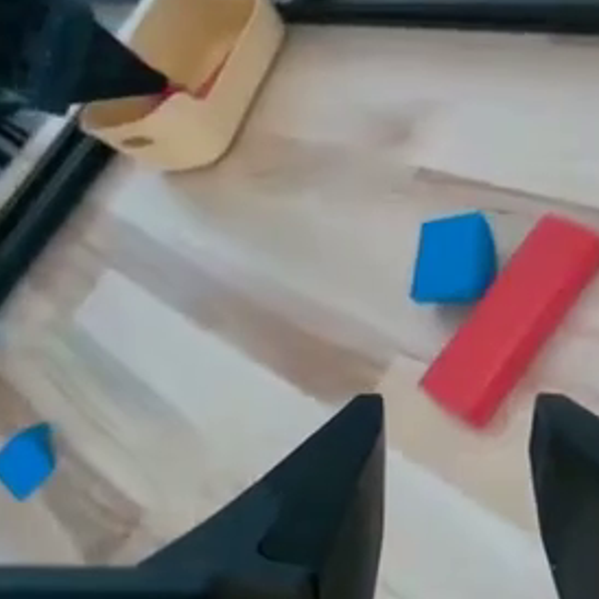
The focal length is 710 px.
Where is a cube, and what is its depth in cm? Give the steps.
Position in the image: (455, 261)
Opposite edges: (416, 257), (495, 257)
Size in pixels = 495 - 416 = 79 px
Physical size ≈ 3.4 cm
Depth = focal length · physical size / size in pixels = 710 · 3.4 / 79 = 30.6 cm
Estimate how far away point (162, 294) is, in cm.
44.3
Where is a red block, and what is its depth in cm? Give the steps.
Position in the image: (468, 379)
Opposite edges: (447, 410), (582, 227)
Size in pixels = √((582 - 447)² + (410 - 227)²) = 227 px
Physical size ≈ 9.1 cm
Depth = focal length · physical size / size in pixels = 710 · 9.1 / 227 = 28.5 cm
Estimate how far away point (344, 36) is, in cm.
48.4
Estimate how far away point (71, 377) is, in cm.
45.1
